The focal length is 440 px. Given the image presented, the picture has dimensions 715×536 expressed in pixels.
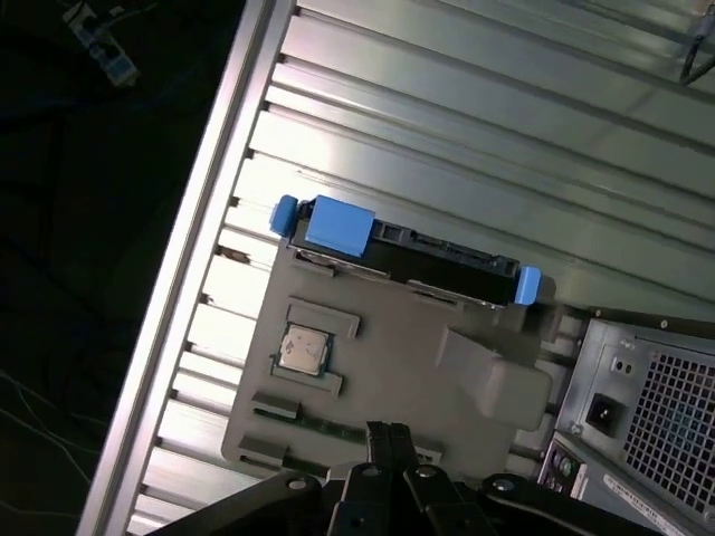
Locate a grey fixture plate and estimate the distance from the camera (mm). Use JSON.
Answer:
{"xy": [413, 357], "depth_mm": 342}

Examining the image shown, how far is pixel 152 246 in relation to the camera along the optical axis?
113.1 centimetres

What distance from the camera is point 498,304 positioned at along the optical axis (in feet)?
0.634

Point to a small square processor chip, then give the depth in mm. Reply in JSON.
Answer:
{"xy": [303, 352], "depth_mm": 331}

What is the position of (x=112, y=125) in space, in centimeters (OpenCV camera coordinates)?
(-62.8, -38.1, 112.1)

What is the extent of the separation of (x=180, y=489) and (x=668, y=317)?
1.207 ft

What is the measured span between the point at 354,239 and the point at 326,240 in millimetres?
12

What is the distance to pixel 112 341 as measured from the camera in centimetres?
113.7

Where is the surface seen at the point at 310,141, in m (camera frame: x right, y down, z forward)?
(-0.037, -0.104, 0.347)

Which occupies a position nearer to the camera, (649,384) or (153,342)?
(649,384)

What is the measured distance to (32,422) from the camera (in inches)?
45.38

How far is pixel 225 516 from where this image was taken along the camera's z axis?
9.1cm

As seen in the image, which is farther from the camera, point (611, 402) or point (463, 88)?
point (463, 88)

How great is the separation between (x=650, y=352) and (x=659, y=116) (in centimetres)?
19.6

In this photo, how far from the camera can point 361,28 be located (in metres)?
0.347

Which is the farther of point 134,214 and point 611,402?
point 134,214

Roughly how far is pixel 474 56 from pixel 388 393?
274mm

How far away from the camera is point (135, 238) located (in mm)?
1128

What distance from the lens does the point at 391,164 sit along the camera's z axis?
34.8cm

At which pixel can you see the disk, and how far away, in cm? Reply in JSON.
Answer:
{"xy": [413, 251], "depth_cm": 19.3}
